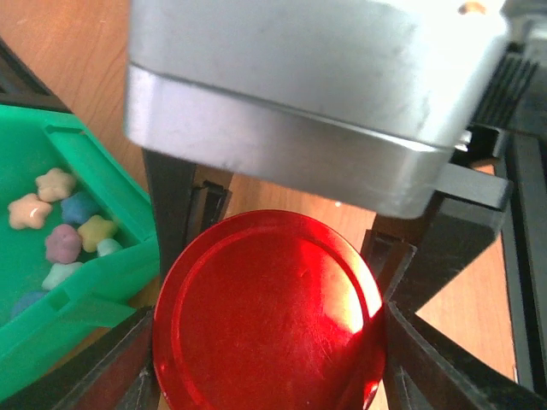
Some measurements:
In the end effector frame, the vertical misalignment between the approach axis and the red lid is 0.4 inches up.
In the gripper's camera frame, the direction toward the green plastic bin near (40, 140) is up.
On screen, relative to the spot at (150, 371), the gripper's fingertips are higher.
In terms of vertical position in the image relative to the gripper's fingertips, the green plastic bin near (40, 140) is further up.
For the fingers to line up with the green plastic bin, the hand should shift 5.4 inches left.
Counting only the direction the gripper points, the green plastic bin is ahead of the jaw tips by 4.8 inches.
